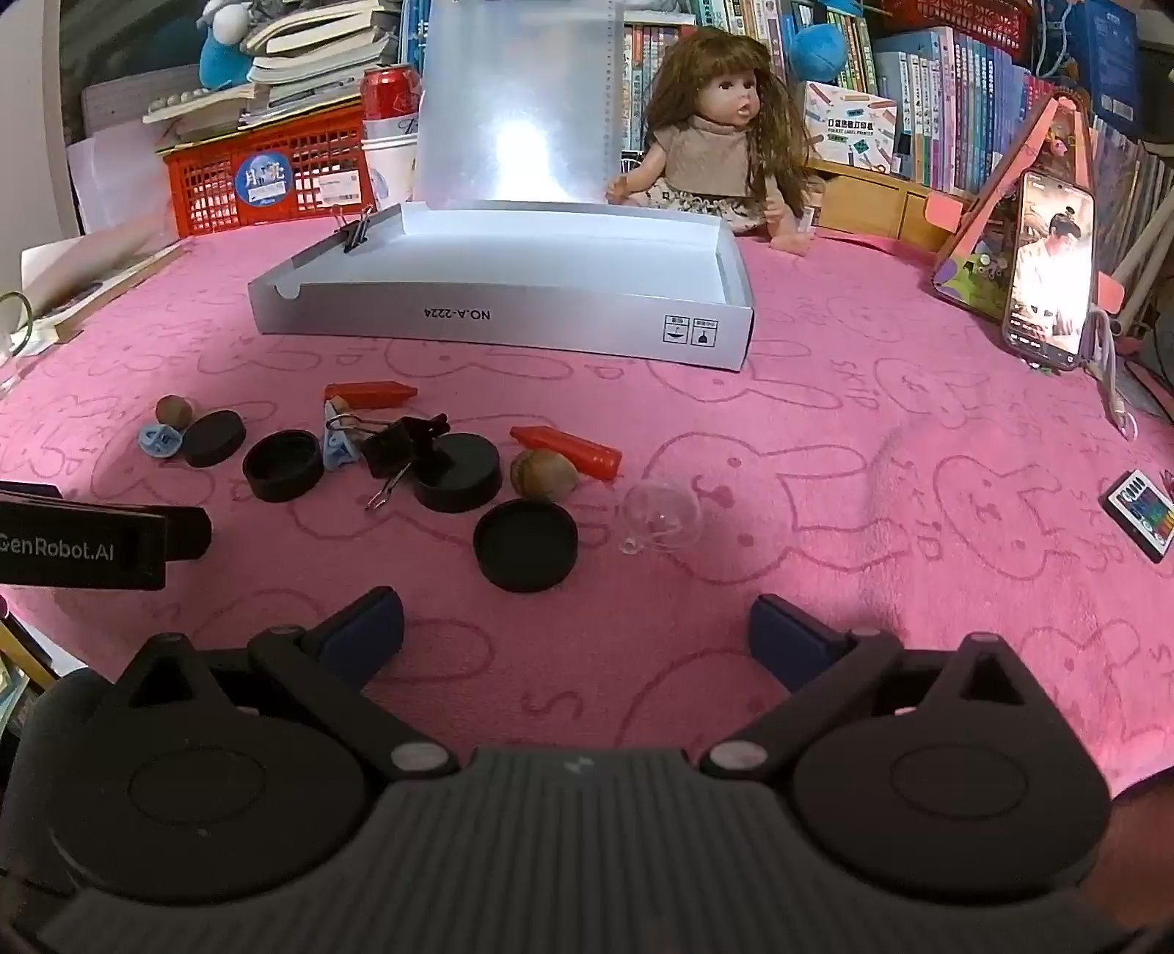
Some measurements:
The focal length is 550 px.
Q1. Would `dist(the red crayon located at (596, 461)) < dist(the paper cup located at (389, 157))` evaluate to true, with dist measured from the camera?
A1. yes

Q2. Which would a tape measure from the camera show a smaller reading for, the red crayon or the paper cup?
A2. the red crayon

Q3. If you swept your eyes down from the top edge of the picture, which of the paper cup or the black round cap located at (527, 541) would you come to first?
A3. the paper cup

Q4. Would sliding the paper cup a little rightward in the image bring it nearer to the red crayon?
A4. yes

